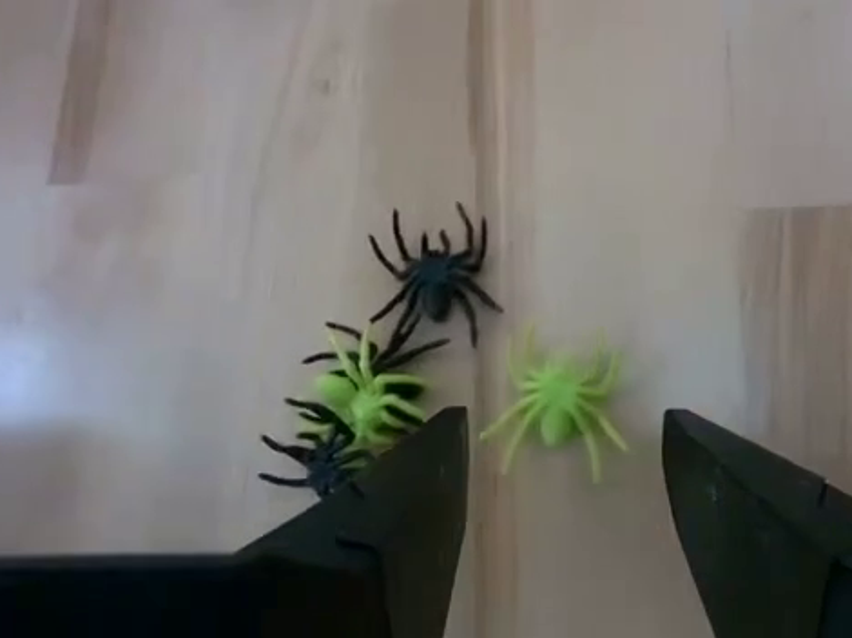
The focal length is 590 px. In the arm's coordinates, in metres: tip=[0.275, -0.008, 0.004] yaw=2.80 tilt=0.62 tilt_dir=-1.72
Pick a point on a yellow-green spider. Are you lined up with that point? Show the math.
Yellow-green spider: at (559, 403)
Where the gripper would land if lowered straight down: (571, 438)
Error right in the image ≈ -0.003 m
Error up in the image ≈ 0.008 m
Image right, in the arm's axes = (cos(yaw), sin(yaw)) = (cos(2.80), sin(2.80)) = (-0.942, 0.335)
Image up, in the arm's axes = (-sin(yaw), cos(yaw)) = (-0.335, -0.942)
Move = error right × image right + error up × image up = -0.003 × (-0.942, 0.335) + 0.008 × (-0.335, -0.942) = (0.000, -0.009) m
Target = tip + move = (0.275, -0.008) + (0.000, -0.009) = (0.275, -0.017) m
Length of the move = √(0.000² + (-0.009)²) = 0.009 m
Lined up (within 0.02 m)? 0.009 < 0.02, so yes
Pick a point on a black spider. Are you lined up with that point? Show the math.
Black spider: at (434, 278)
Where the gripper would land if lowered straight down: (571, 438)
Error right in the image ≈ -0.030 m
Error up in the image ≈ 0.036 m
Image right, in the arm's axes = (cos(yaw), sin(yaw)) = (cos(2.80), sin(2.80)) = (-0.942, 0.335)
Image up, in the arm's axes = (-sin(yaw), cos(yaw)) = (-0.335, -0.942)
Move = error right × image right + error up × image up = -0.030 × (-0.942, 0.335) + 0.036 × (-0.335, -0.942) = (0.016, -0.044) m
Target = tip + move = (0.275, -0.008) + (0.016, -0.044) = (0.291, -0.052) m
Length of the move = √(0.016² + (-0.044)²) = 0.047 m
Lined up (within 0.02 m)? 0.047 ≥ 0.02, so no
